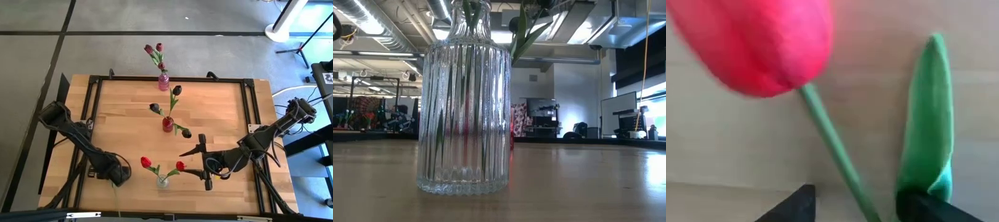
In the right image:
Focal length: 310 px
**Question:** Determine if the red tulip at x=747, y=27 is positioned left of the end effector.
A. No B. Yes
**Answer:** B. Yes

